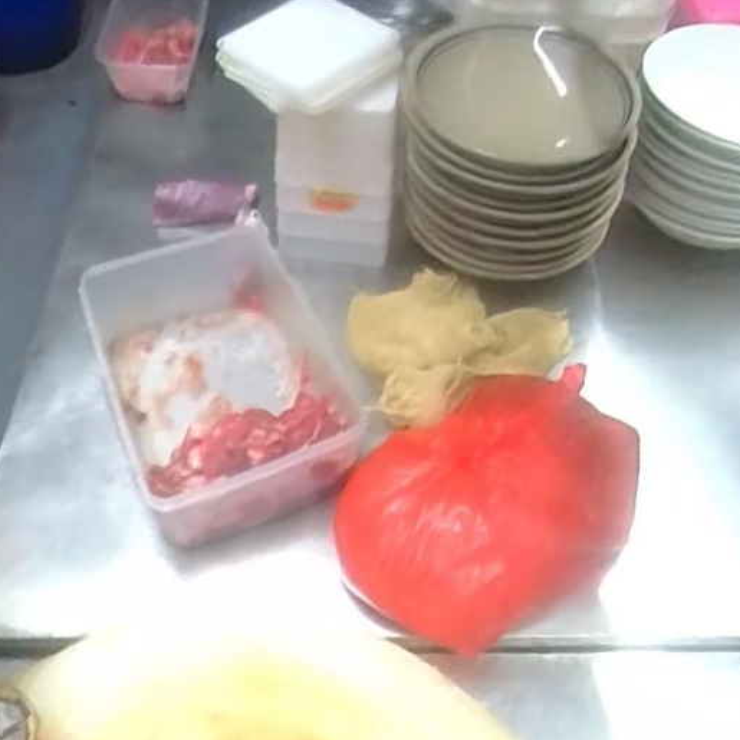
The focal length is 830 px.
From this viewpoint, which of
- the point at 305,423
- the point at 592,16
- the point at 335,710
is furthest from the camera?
the point at 592,16

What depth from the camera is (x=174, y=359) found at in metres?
0.743

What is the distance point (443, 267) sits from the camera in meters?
0.783

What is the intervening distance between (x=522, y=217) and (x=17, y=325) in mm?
1624

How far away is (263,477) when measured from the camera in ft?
1.923

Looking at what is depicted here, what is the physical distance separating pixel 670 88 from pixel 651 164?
10.9cm

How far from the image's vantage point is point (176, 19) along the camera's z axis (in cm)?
102.4

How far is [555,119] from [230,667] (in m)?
0.503

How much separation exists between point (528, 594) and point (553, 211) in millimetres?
311

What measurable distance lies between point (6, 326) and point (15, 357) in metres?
0.077

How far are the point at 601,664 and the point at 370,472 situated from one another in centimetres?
21.4

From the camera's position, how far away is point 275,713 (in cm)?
51.0

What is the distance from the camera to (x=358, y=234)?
0.790m

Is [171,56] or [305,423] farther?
[171,56]

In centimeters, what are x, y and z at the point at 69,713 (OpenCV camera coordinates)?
(-17.9, 20.4, 49.5)

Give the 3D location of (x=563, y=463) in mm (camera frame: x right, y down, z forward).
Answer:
(139, 67, 600)

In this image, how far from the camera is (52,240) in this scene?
6.492 ft

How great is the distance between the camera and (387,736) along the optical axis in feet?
1.644

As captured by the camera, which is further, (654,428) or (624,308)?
(624,308)

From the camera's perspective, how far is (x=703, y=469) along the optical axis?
69.0 centimetres

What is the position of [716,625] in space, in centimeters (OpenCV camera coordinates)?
(25.1, 18.5, 61.4)

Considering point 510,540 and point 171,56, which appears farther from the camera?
point 171,56

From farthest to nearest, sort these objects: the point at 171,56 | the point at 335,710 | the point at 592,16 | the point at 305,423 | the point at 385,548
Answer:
the point at 171,56 → the point at 592,16 → the point at 305,423 → the point at 385,548 → the point at 335,710
